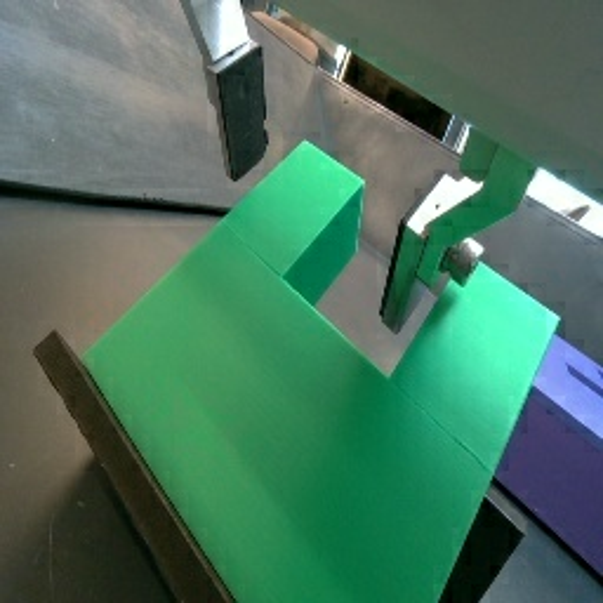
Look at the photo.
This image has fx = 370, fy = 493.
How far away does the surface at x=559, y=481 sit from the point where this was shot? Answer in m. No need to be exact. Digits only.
0.21
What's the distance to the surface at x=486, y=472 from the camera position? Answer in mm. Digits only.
89
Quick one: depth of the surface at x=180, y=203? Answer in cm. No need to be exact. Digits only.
31
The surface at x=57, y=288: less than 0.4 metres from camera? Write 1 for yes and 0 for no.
1
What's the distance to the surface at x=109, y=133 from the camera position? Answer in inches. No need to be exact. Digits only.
10
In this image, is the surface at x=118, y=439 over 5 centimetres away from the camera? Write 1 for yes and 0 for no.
1
